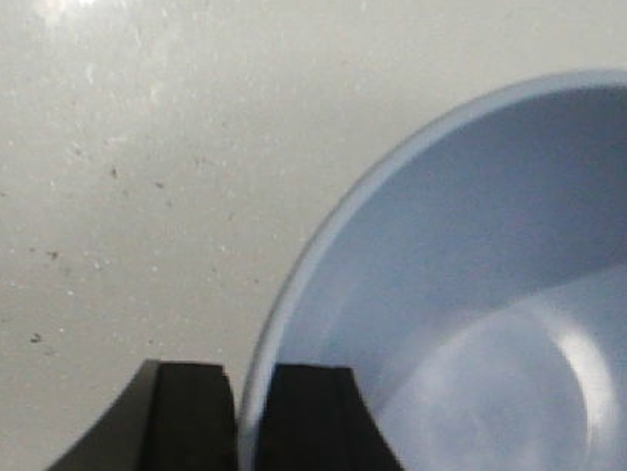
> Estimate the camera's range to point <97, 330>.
~200 mm
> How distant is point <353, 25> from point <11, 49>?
~96 mm
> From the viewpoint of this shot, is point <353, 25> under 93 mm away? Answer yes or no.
no
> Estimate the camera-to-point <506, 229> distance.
~161 mm
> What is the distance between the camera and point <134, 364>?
~200 mm
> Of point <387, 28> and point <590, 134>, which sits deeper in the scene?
point <387, 28>
